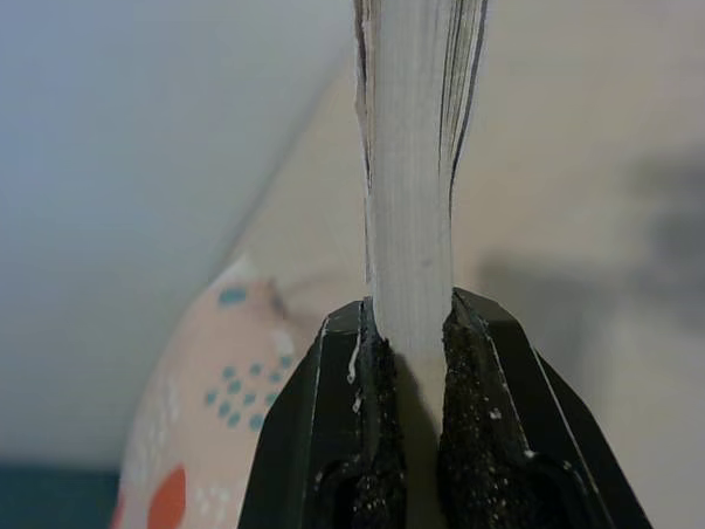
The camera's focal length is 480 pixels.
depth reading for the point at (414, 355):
8.0 cm
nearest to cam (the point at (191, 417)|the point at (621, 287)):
the point at (621, 287)
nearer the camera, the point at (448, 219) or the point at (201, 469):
the point at (448, 219)
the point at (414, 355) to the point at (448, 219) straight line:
2.3 cm
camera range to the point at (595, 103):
39.3 cm
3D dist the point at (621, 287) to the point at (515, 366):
29.8 cm
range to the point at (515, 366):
7.0 cm
